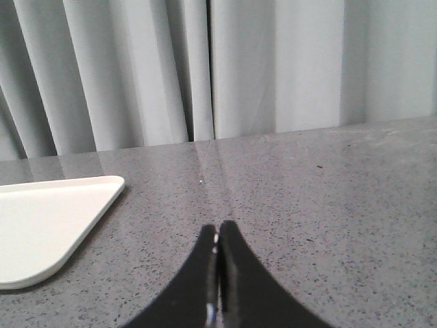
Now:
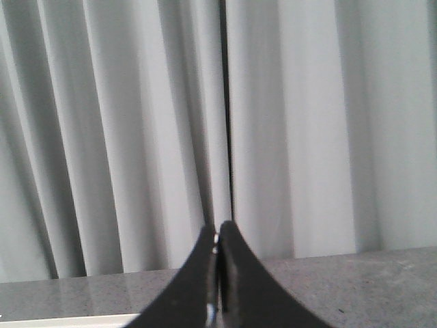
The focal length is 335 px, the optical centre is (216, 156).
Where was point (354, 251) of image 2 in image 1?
[338, 124]
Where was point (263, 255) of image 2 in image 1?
[243, 131]
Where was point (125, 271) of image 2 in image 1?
[98, 150]
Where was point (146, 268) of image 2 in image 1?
[120, 147]
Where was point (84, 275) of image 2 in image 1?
[54, 154]
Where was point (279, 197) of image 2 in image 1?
[262, 69]
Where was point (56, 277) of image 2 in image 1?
[24, 157]
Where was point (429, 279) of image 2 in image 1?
[414, 140]
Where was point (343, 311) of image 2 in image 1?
[322, 167]
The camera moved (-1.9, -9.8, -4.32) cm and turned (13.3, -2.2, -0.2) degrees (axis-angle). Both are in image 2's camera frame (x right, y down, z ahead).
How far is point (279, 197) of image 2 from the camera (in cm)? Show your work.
In image 1: (262, 69)
Lens distortion: small
Corrected for the turn = (262, 69) rotated by (-13.3, 2.2, 0.2) degrees = (274, 149)
Shift in y = 149 − 197 = -48 px
Pixels from centre = 149 − 156 = -7 px
Depth = (focal length × move down − pixels from centre × move ahead) ÷ shift = (335 × (-9.8) − (-7) × (-4.32)) ÷ (-48) = (-3283 − 30.24) ÷ (-48) = -3313.24 ÷ (-48) = 69.0 cm
